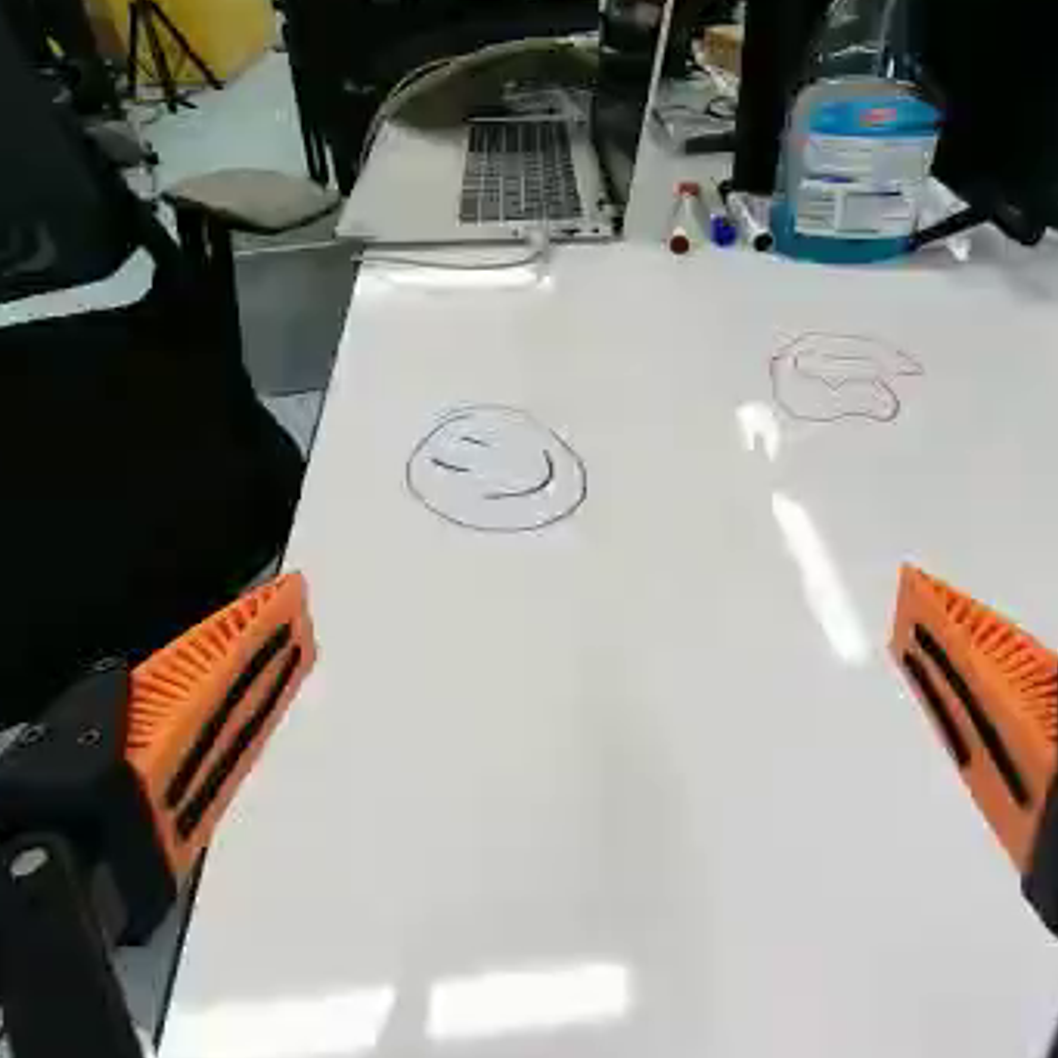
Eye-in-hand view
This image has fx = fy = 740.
Operator: What's the dark scribble's width in centimeters?
Robot: 9.0 cm
Operator: How much distance separates the camera from the spray bottle in centimeters?
Robot: 53.0 cm
Operator: Is the marker pens or is the dark scribble the farther one from the camera?
Robot: the marker pens
Operator: Checking: how far is the spray bottle from the marker pens in centimeters?
Robot: 10.9 cm
